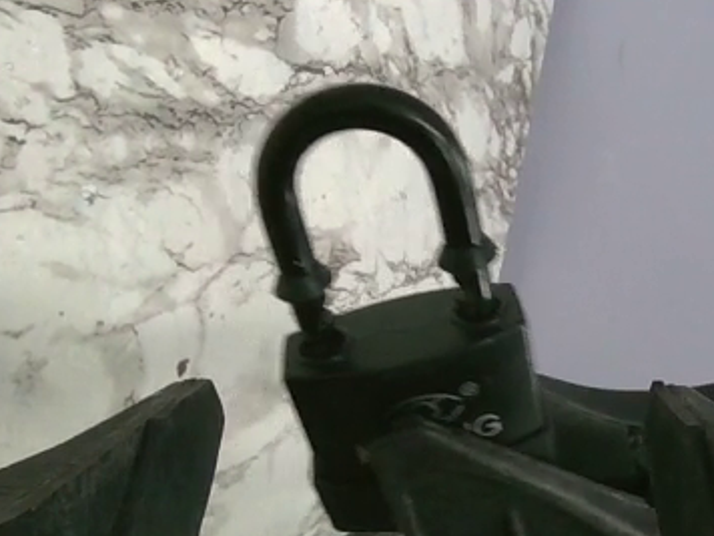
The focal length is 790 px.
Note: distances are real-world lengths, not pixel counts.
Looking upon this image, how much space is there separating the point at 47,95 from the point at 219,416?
198mm

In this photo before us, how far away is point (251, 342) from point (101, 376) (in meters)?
0.105

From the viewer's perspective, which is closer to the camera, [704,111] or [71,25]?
[71,25]

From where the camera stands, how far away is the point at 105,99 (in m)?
0.331

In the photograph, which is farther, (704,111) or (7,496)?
(704,111)

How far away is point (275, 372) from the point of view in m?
0.472

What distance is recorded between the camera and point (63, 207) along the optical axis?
32.4cm

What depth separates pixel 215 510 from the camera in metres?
0.445

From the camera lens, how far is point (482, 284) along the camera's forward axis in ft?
0.525

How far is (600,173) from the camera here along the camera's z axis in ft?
2.551

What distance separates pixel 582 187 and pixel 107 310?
21.94 inches

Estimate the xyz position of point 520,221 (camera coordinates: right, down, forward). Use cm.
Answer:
(17.2, -4.8, 81.4)

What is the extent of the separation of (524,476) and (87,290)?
0.232 m

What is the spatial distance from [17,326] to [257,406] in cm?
17.3

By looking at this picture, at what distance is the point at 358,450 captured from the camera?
6.64 inches

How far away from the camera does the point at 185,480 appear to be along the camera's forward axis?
0.135 metres

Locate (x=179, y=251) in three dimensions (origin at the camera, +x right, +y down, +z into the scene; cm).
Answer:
(-8.2, -0.7, 38.5)

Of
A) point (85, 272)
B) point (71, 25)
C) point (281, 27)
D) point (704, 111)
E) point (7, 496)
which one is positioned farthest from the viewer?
point (704, 111)

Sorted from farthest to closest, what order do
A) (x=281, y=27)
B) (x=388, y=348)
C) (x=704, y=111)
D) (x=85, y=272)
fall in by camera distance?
1. (x=704, y=111)
2. (x=281, y=27)
3. (x=85, y=272)
4. (x=388, y=348)

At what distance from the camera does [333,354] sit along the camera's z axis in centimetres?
16.8

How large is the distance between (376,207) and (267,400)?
0.153m

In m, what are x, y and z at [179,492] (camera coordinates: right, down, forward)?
(-0.029, 0.037, 0.133)
